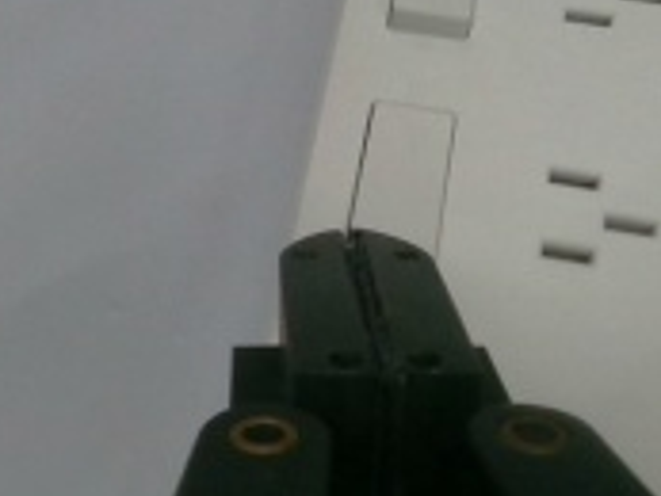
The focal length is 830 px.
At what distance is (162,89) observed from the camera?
168mm

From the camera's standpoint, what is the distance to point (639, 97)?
0.461 ft

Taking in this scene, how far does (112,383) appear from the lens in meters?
0.14

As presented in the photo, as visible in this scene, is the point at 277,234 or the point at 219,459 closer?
the point at 219,459

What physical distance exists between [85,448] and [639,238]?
97 mm

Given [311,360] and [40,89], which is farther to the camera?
[40,89]

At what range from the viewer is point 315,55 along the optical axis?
171 mm

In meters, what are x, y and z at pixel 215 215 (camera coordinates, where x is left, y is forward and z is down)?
(0.022, 0.157, -0.006)

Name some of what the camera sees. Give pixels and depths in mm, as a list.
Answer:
- power strip (617, 158): 136 mm

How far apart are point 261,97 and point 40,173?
47 millimetres

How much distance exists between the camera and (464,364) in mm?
79

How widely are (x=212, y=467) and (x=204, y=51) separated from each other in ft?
0.40

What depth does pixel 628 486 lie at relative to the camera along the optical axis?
67mm

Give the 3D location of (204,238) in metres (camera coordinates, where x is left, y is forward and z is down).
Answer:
(0.024, 0.156, -0.002)

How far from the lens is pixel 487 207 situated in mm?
132

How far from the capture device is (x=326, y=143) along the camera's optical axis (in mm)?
136

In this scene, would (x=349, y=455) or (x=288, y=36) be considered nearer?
(x=349, y=455)

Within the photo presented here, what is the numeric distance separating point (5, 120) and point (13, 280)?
35 mm
